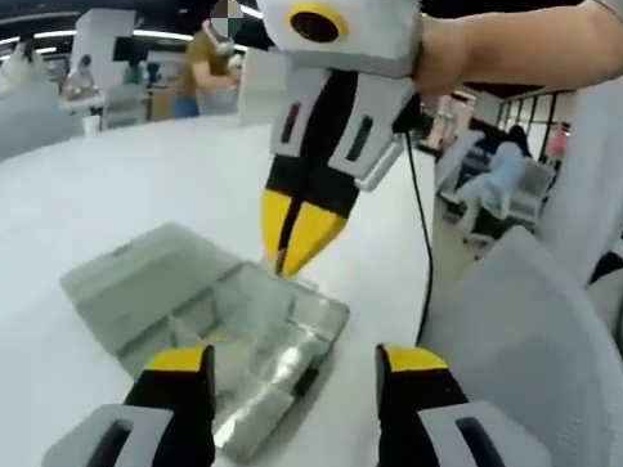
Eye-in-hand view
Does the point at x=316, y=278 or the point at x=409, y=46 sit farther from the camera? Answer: Of the point at x=316, y=278 and the point at x=409, y=46, the camera is farther from the point at x=316, y=278.
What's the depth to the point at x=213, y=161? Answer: The camera sees the point at x=213, y=161 at a depth of 66.1 centimeters.
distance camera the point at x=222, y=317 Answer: Relative to the camera, the point at x=222, y=317 sits at a depth of 24.5 centimeters.
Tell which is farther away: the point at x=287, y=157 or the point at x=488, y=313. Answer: Given the point at x=287, y=157 and the point at x=488, y=313, the farther one from the lens is the point at x=488, y=313.
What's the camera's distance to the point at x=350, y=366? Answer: The distance from the camera to the point at x=350, y=366 is 23.6 centimeters.
